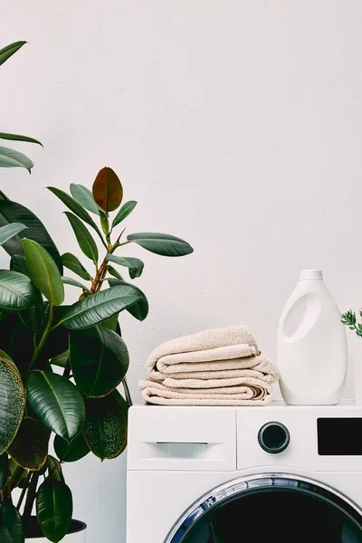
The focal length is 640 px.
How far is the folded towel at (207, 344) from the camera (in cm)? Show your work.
Edges: (146, 361), (251, 333)
Physical size ~ 22.2 cm
Apparent size = sqrt((251 - 146)**2 + (361 - 333)**2) = 109 px
Distance = focal length * physical size / apparent size = 640 * 22.2 / 109 = 130.3 cm
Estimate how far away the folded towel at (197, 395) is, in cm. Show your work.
Edges: (140, 391), (272, 397)
Physical size ~ 26.4 cm
Apparent size = sqrt((272 - 140)**2 + (397 - 391)**2) = 132 px
Distance = focal length * physical size / apparent size = 640 * 26.4 / 132 = 128.0 cm
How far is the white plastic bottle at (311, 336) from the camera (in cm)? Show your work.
Edges: (311, 269), (311, 405)
Physical size ~ 28.4 cm
Apparent size = 405 - 269 = 136 px
Distance = focal length * physical size / apparent size = 640 * 28.4 / 136 = 133.6 cm
